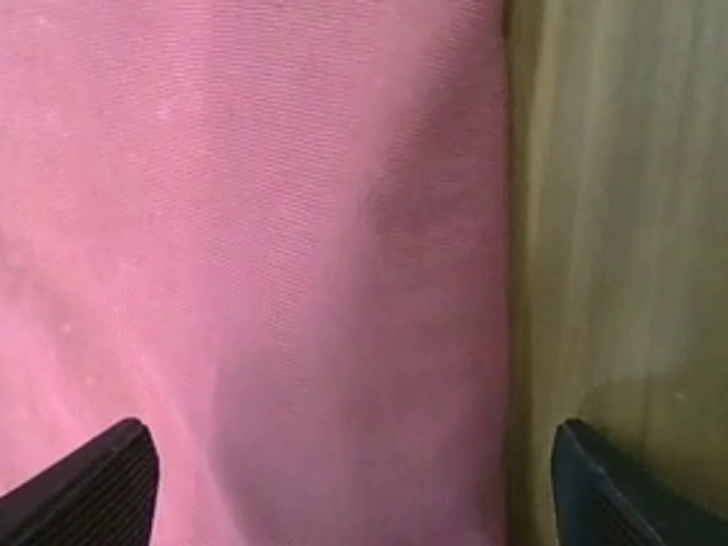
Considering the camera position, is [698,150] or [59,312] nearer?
[698,150]

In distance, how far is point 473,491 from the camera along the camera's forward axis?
146 mm

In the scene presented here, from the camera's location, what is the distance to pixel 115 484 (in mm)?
129

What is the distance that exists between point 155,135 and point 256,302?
0.124 feet

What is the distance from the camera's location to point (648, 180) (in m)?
0.138

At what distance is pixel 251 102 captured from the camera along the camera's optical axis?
0.151m

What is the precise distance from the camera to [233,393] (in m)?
0.156

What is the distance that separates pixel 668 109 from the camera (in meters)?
0.135

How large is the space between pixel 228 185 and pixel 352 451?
0.148 ft

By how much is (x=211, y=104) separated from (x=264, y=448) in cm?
5.4

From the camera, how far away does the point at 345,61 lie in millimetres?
143

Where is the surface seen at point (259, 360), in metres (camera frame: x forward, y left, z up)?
(0.152, 0.016, -0.013)

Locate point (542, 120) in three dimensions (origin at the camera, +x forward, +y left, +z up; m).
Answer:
(0.146, -0.026, 0.022)

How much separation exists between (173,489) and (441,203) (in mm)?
73

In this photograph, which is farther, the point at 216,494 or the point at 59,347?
the point at 59,347

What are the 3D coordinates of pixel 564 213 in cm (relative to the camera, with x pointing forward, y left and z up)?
(14.6, -3.0, 0.9)

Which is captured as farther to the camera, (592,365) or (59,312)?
(59,312)

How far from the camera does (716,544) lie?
93 mm

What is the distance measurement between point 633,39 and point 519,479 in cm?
7.0

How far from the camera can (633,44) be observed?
0.448 feet

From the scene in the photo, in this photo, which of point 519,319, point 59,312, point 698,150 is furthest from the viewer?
point 59,312

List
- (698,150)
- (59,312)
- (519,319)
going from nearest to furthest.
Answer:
1. (698,150)
2. (519,319)
3. (59,312)

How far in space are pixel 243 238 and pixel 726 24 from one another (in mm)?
75
